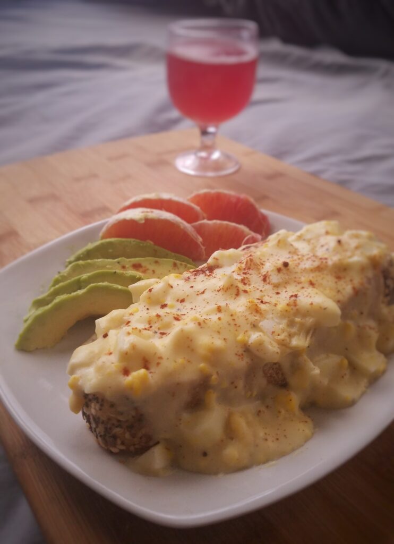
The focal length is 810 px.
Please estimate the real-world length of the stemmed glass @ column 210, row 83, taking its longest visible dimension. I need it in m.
0.123

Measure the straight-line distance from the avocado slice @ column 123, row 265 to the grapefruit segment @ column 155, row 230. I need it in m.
0.035

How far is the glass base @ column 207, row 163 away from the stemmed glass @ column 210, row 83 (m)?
0.073

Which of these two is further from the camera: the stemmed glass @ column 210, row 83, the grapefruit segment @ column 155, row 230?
stemmed glass

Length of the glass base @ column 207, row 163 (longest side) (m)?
0.054

